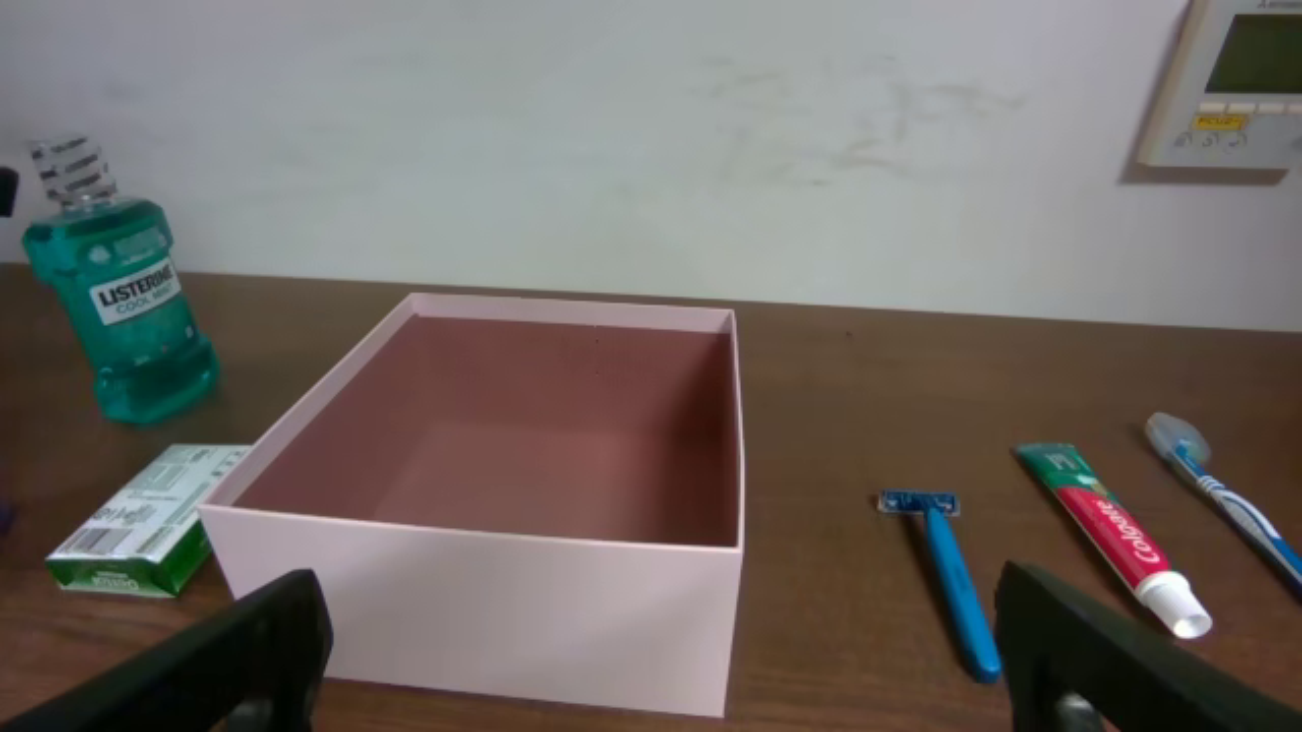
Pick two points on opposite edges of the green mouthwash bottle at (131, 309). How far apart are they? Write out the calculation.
True size: about 17.7 cm
Opposite edges: (50, 141), (180, 409)
Size in the image = sqrt((180 - 50)^2 + (409 - 141)^2) = 298 px
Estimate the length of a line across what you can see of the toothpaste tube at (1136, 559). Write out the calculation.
True size: about 13.9 cm
Opposite edges: (1036, 443), (1201, 635)
Size in the image = sqrt((1201 - 1036)^2 + (635 - 443)^2) = 253 px
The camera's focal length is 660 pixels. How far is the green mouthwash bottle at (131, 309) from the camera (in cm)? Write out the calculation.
Depth = focal length * true size / size in the image = 660 * 17.7 / 298 = 39.2 cm
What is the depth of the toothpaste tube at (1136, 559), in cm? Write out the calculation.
Depth = focal length * true size / size in the image = 660 * 13.9 / 253 = 36.3 cm
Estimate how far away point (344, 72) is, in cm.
56.5
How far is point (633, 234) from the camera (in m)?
0.61
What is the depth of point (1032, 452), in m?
0.41
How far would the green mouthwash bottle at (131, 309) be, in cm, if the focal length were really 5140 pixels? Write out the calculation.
Depth = focal length * true size / size in the image = 5140 * 17.7 / 298 = 305.3 cm
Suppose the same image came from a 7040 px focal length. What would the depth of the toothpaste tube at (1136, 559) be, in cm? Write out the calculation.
Depth = focal length * true size / size in the image = 7040 * 13.9 / 253 = 386.8 cm
